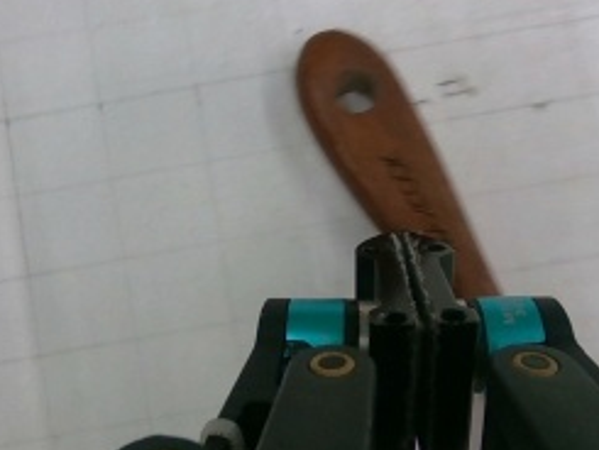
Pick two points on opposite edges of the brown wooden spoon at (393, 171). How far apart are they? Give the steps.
Real size ≈ 2.0 cm
Opposite edges: (354, 191), (435, 151)
Apparent size = √((435 − 354)² + (191 − 151)²) = 90 px
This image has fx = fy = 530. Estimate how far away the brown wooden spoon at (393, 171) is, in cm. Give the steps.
Distance = focal length × real size / apparent size = 530 × 2.0 / 90 = 11.8 cm
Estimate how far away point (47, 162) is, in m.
0.131
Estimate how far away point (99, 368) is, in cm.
12.7
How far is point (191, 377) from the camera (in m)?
0.127
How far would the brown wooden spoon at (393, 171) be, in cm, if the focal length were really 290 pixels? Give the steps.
Distance = focal length × real size / apparent size = 290 × 2.0 / 90 = 6.4 cm
